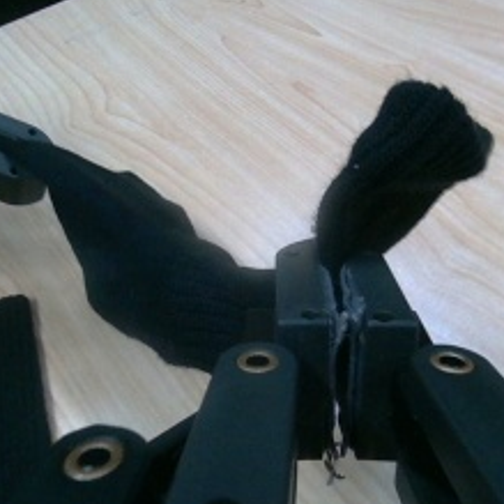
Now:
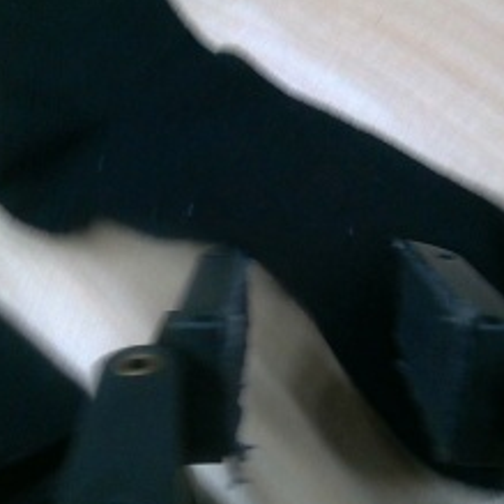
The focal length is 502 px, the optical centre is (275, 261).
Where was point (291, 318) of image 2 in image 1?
out of view
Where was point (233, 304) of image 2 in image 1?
on the gripper
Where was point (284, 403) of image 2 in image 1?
out of view
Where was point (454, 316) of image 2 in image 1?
on the gripper
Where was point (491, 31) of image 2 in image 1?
out of view
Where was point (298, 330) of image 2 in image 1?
out of view
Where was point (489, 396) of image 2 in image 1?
on the gripper
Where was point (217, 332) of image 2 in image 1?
on the gripper
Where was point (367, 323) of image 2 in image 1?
out of view
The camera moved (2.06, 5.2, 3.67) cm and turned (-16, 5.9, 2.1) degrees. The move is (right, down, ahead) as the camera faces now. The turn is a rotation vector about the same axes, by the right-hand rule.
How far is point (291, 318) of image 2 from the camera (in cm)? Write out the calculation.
Same point in image 1: out of view, so can't triangulate
Depth by eye: about 12.9 cm
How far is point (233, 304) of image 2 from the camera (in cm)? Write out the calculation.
Same point in image 1: it moves with the camera, so can't triangulate
Depth by eye: about 8.1 cm
